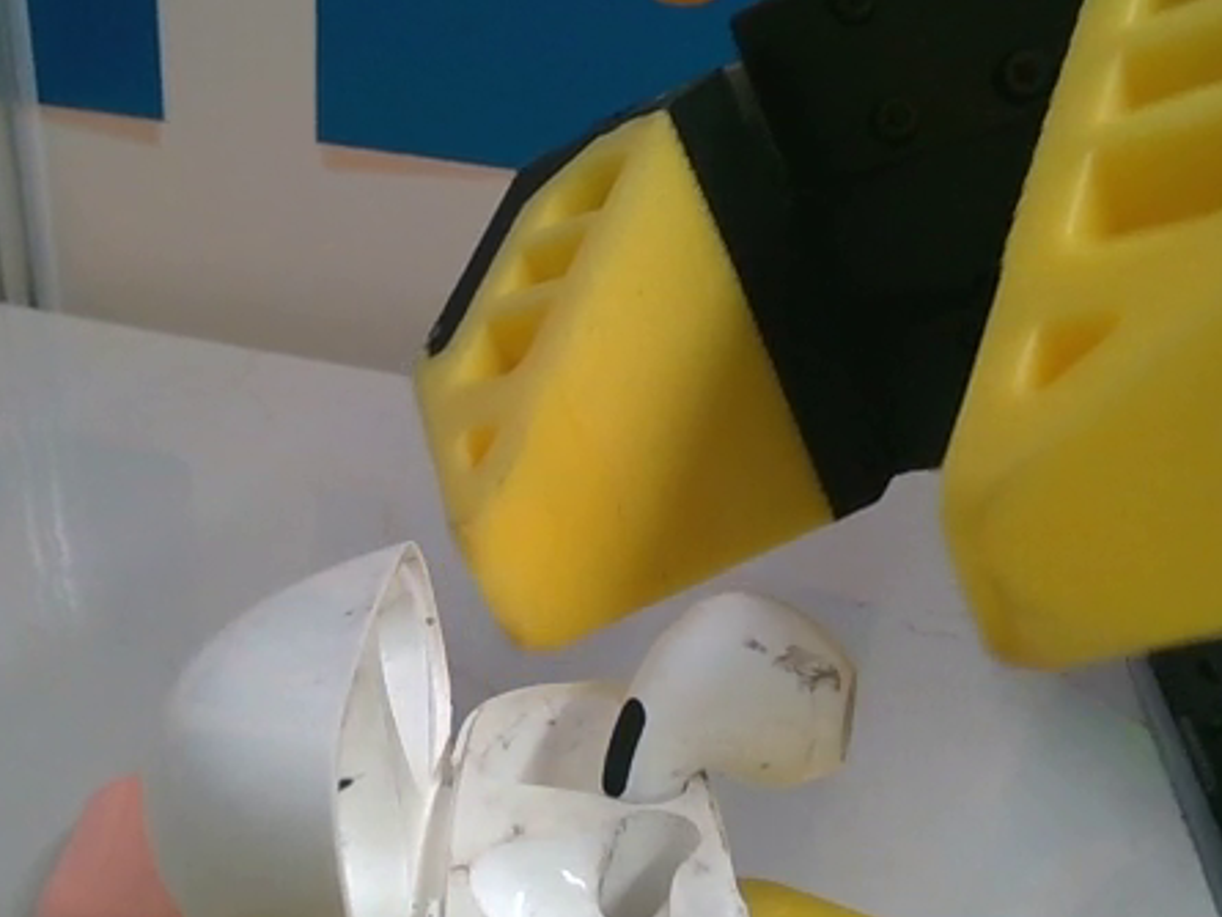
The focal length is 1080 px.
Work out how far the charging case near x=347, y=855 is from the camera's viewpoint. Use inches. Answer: 2.4
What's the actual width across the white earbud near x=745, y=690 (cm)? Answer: 1.6
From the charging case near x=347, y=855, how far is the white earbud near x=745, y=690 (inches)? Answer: 1.3
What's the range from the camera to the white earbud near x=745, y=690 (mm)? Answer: 79
